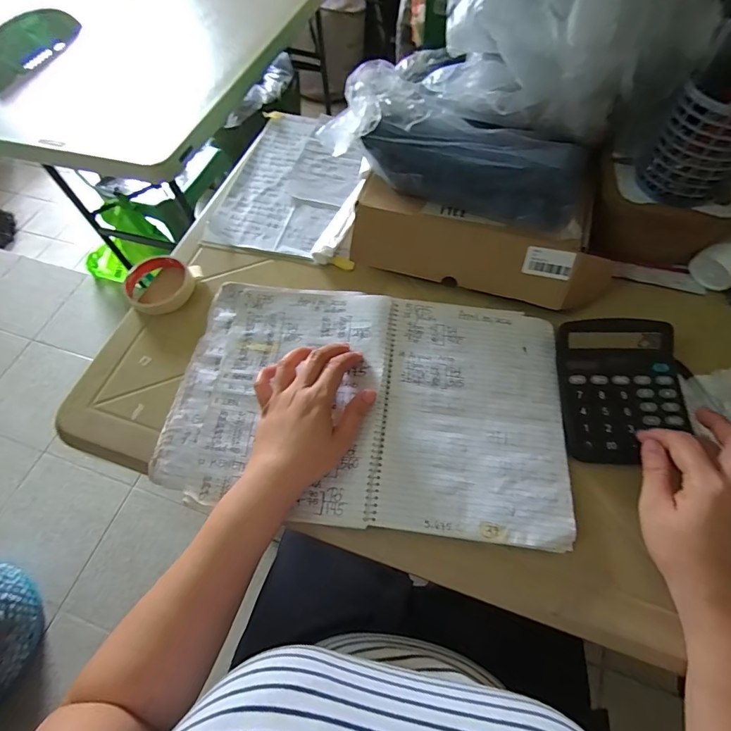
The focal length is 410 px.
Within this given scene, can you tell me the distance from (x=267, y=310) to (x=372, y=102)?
0.861 feet

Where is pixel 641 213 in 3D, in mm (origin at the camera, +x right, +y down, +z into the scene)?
(302, -166, 454)

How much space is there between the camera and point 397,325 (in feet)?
1.530

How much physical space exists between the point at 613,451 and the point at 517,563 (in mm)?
142

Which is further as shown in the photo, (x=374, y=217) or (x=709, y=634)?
(x=374, y=217)

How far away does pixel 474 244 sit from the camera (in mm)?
482

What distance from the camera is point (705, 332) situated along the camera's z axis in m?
0.478

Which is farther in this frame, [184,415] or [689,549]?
[184,415]

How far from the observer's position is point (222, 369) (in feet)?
1.520

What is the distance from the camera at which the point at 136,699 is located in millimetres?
298

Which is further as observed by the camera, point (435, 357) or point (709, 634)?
point (435, 357)

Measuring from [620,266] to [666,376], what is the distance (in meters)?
0.170

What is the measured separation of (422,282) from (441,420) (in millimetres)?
194

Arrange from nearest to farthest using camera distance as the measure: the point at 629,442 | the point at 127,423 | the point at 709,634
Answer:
the point at 709,634 → the point at 629,442 → the point at 127,423

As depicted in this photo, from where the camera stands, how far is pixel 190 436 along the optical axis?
1.403 ft

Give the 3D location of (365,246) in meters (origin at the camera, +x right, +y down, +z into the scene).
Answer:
(0.000, -0.149, 0.516)

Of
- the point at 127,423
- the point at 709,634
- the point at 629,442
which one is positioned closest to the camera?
the point at 709,634

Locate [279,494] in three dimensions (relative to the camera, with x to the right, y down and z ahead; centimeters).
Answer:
(-7.6, 11.3, 36.3)

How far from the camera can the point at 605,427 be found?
1.336ft

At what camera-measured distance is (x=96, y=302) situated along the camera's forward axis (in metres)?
1.447

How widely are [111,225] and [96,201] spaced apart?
0.091m

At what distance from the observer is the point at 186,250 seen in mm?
562

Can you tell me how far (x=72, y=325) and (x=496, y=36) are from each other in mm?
1513
